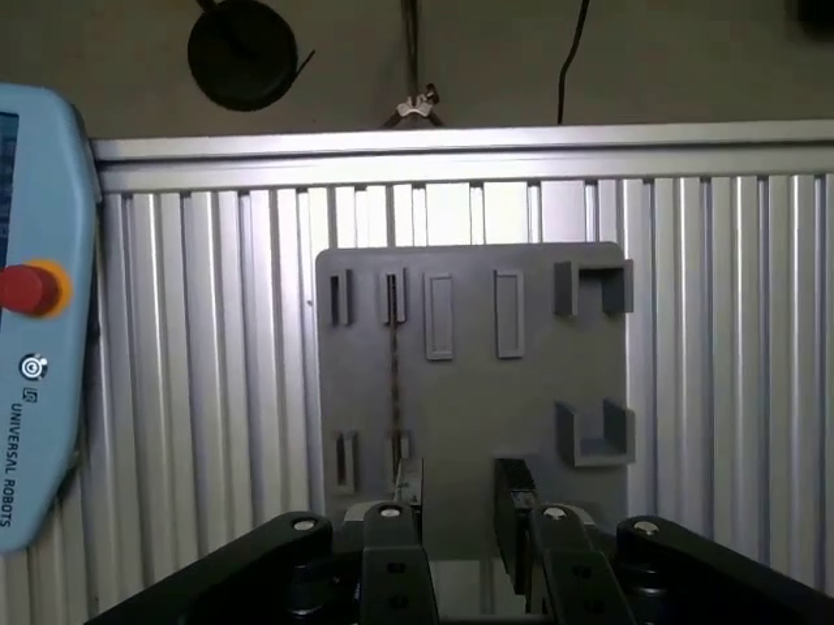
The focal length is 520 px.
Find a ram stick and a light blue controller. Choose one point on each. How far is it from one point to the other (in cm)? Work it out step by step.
Ram stick: pixel (395, 378), depth ≈ 34.6 cm
Light blue controller: pixel (39, 326), depth ≈ 31.7 cm
Gap across the image ≈ 22.3 cm
Depth gap = 34.6 − 31.7 = 2.9 cm
Total distance = √(gap across the image² + depth gap²) = √(22.3² + 2.9²) = 22.5 cm
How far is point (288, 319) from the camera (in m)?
0.353
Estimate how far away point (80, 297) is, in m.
0.320
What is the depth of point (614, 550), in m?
0.114
